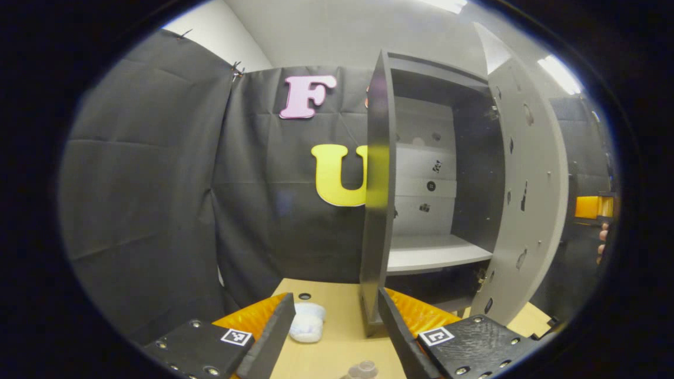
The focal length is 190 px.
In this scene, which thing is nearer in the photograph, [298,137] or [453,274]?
[453,274]

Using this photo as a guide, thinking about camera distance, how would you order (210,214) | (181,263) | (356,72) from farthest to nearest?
(356,72) > (210,214) > (181,263)

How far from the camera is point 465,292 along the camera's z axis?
18.10 inches

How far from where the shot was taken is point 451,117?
2.196ft

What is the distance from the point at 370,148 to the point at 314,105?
1.576 ft

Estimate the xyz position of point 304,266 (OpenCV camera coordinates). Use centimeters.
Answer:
(-16.3, 43.9, 86.0)

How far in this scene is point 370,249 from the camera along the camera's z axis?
1.796 feet

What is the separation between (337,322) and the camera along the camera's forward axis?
53.2cm

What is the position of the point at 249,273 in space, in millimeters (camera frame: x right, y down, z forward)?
(-462, 492, 816)

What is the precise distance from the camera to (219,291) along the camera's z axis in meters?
0.70

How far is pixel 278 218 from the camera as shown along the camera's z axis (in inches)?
33.53

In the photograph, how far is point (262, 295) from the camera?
831 millimetres

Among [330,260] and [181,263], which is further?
[330,260]

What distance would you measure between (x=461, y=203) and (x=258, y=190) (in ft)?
2.94

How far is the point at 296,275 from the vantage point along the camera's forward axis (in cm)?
86.2

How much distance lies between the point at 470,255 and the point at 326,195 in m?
0.64

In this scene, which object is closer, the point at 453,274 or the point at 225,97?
the point at 453,274

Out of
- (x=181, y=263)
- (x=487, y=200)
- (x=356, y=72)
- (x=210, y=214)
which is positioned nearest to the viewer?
(x=487, y=200)

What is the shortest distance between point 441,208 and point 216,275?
111.1 cm

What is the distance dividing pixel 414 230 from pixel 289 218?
55.5 cm

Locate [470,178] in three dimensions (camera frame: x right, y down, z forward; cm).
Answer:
(49.6, -5.7, 57.5)

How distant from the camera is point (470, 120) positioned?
54.6 cm

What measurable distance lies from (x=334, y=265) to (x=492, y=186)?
0.79 m
